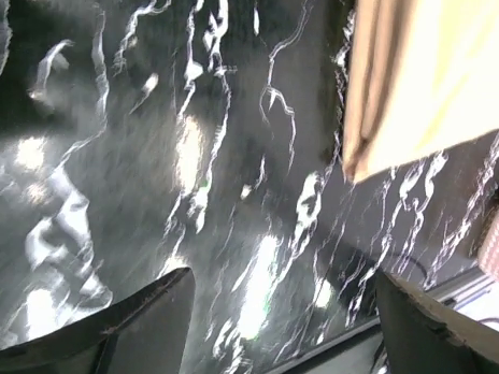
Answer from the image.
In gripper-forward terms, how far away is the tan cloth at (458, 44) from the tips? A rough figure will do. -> 7 inches
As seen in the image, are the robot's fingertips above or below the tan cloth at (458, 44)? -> below
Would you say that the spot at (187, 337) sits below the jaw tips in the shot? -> yes
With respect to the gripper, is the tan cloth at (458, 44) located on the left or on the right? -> right
